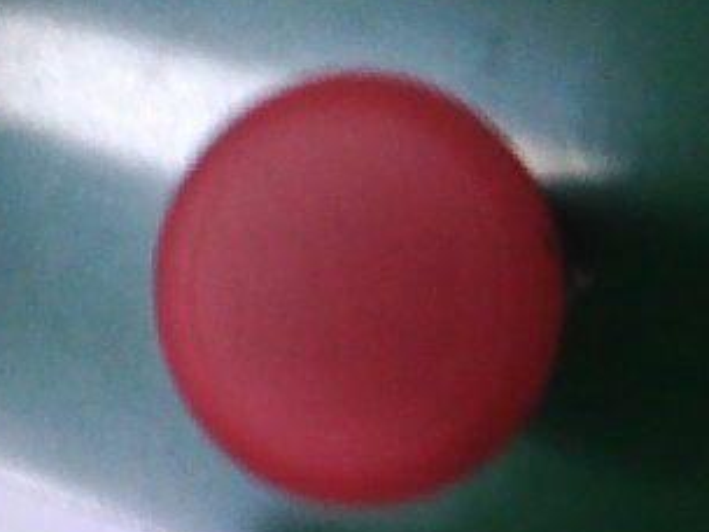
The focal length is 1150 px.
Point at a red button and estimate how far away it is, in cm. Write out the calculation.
Pixel: (360, 271)
Opposite edges: (244, 118), (476, 465)
Size in pixels = √((476 - 244)² + (465 - 118)²) = 417 px
Actual size ≈ 4.0 cm
Distance from the camera = focal length · actual size / size in pixels = 1150 · 4.0 / 417 = 11.0 cm
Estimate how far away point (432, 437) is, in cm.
10.8
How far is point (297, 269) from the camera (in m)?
0.107
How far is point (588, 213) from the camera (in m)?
0.171
